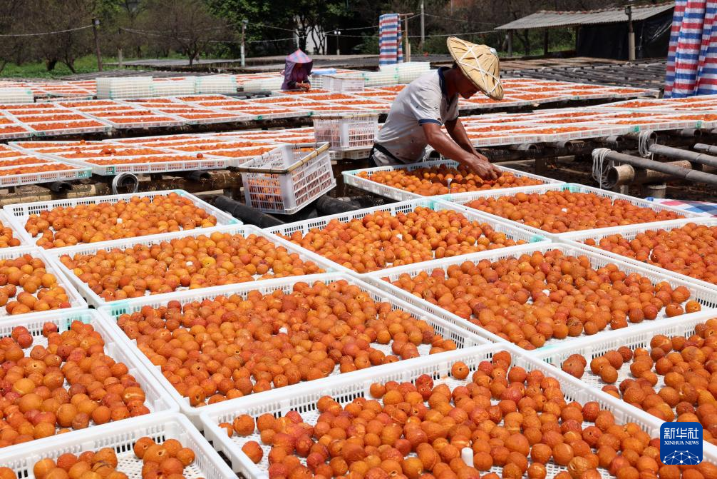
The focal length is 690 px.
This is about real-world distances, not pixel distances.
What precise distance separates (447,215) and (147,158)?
322cm

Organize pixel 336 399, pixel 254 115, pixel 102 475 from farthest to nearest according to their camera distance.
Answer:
pixel 254 115
pixel 336 399
pixel 102 475

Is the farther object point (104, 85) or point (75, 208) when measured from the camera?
point (104, 85)

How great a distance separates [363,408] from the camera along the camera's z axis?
2518 mm

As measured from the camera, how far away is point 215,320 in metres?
3.34

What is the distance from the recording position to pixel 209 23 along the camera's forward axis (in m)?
40.6

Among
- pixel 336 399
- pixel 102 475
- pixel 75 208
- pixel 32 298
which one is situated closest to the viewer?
pixel 102 475

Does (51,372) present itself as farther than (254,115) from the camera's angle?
No

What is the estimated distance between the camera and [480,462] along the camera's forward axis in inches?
87.2

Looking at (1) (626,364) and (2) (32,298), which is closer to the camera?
(1) (626,364)

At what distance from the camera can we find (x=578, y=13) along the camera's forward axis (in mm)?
27609

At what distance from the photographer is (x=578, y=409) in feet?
8.10

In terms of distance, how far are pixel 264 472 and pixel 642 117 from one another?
797 cm

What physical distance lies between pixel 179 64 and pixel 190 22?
4496 millimetres

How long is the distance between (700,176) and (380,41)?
53.7 ft

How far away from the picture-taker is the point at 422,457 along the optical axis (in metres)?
2.23

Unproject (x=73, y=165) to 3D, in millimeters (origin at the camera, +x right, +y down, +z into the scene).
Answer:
(-2602, -669, 6324)

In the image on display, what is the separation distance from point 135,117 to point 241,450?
9.41m

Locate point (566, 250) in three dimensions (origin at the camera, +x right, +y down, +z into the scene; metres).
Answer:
(1.29, 0.07, 4.32)

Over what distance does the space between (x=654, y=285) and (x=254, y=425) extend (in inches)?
93.9

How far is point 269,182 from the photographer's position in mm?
5602

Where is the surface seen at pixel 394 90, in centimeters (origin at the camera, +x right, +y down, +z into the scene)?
(76, -313, 1459)

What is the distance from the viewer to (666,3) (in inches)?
950
